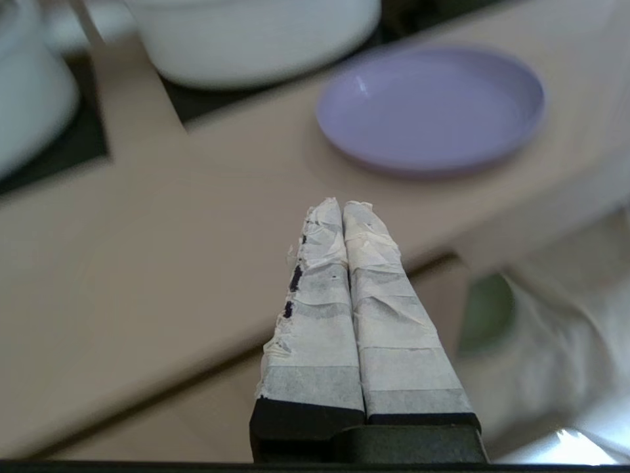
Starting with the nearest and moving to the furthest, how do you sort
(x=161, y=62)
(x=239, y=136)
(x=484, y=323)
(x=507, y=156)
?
(x=507, y=156)
(x=239, y=136)
(x=161, y=62)
(x=484, y=323)

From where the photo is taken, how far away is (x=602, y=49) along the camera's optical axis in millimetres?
455

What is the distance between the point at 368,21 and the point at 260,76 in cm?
15.8

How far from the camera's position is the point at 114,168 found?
43.9 cm

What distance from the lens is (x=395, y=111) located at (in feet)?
1.372

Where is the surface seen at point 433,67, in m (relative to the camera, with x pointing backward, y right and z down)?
(-0.453, 0.125, -0.178)

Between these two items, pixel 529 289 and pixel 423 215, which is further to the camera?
pixel 529 289

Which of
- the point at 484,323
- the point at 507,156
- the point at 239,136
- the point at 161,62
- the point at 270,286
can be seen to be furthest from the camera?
the point at 484,323

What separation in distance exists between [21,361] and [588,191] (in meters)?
0.467

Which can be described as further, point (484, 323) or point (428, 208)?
point (484, 323)

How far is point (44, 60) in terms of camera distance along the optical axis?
1.542 ft

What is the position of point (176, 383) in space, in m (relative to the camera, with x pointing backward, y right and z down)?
(-0.282, -0.093, 0.099)

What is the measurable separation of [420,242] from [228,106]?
295 millimetres

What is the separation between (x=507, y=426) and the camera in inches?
28.77

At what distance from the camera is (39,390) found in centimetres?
27.5

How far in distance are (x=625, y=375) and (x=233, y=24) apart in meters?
0.869

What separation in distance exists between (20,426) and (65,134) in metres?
0.358

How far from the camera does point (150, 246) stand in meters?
0.352

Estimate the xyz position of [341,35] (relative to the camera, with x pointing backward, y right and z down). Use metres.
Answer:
(-0.506, 0.031, -0.238)

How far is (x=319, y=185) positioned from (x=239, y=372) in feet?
0.548

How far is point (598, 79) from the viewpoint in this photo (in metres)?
0.422

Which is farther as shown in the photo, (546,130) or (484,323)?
(484,323)

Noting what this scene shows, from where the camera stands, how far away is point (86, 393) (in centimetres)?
26.9
